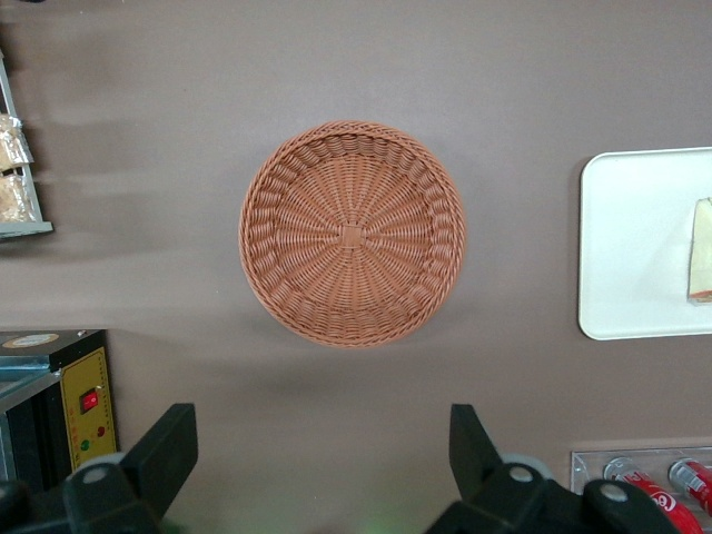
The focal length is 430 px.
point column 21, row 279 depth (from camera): 62.5 cm.
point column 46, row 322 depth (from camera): 63.4 cm.
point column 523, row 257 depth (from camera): 61.7 cm.
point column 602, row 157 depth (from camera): 59.3 cm.
